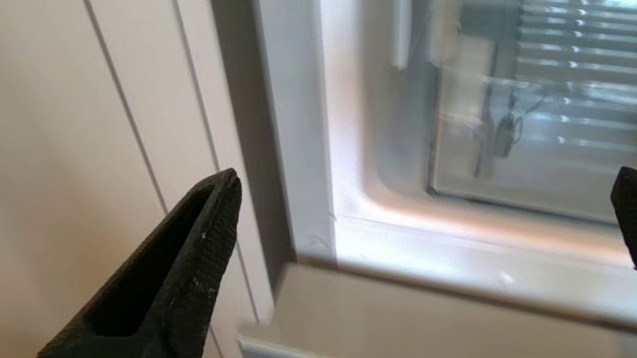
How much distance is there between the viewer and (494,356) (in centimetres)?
29.7

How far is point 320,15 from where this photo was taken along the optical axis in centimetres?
26.0

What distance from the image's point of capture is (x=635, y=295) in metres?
0.28

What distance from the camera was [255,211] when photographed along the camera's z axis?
347 millimetres
